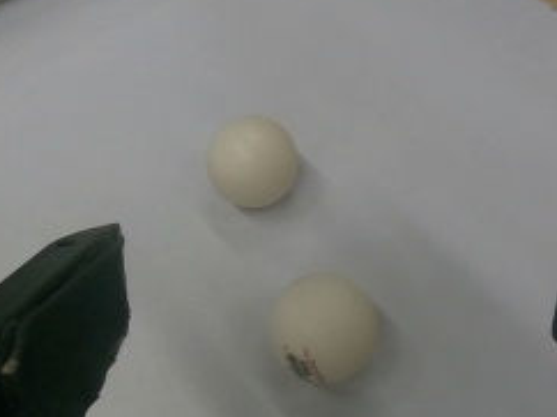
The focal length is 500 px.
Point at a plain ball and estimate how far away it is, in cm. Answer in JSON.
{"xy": [254, 160], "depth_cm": 20.2}
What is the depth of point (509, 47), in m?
0.29
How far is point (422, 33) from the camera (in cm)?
29.1
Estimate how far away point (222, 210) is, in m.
0.23
